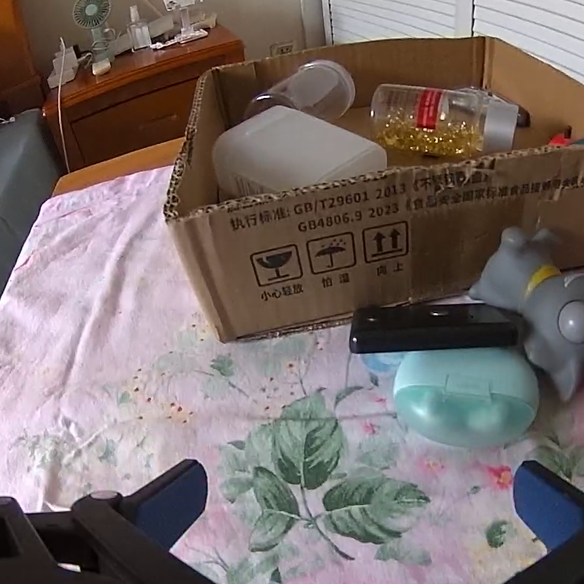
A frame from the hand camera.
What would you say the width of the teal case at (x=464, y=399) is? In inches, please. 1.6 in
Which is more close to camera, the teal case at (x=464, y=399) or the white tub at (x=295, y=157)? the teal case
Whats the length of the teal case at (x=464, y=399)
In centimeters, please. 5.8 cm
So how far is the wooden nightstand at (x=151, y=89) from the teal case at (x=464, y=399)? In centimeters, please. 104.0 cm
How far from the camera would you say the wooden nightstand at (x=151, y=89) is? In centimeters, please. 88.1 cm
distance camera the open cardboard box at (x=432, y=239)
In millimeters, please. 212 mm
